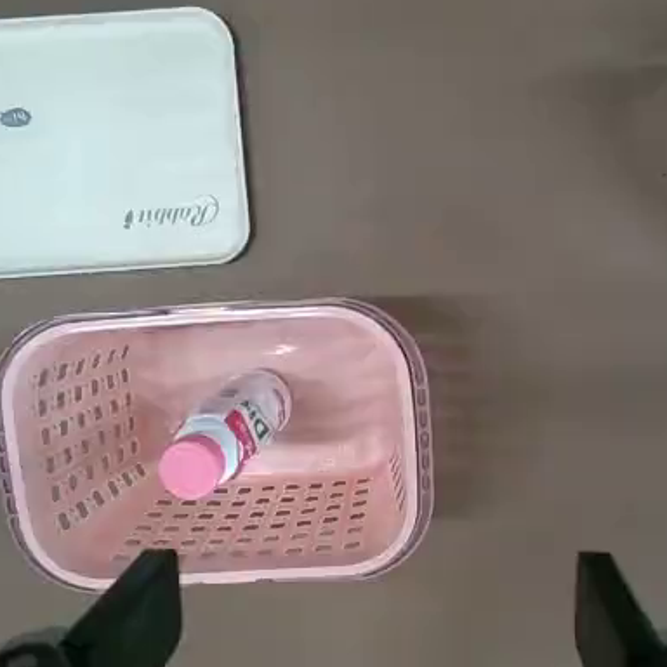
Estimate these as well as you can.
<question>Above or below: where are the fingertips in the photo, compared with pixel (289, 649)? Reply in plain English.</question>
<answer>The fingertips appear above pixel (289, 649) in the photo.</answer>
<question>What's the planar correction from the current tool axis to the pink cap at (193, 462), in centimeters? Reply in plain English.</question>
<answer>Aligning the claw with the pink cap at (193, 462) in the end effector's frame takes 14.1 centimeters left and 6.1 centimeters down.</answer>
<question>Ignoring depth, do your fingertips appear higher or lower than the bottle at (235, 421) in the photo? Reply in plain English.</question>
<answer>In the photo, the fingertips appear lower than the bottle at (235, 421).</answer>
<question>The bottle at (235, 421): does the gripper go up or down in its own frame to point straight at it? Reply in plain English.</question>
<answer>In the gripper's own frame, pointing straight at the bottle at (235, 421) requires the gripper to move down.</answer>
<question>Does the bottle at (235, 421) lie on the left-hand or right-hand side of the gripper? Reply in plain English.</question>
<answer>To line up with the bottle at (235, 421), the gripper must shift left.</answer>
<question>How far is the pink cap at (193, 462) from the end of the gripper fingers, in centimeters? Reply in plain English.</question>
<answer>The separation between the fingertips and the pink cap at (193, 462) measures 30.9 centimeters.</answer>
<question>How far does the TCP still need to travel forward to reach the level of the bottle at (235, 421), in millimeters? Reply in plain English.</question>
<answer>The axial distance from the jaws to the bottle at (235, 421) is 321 millimeters.</answer>
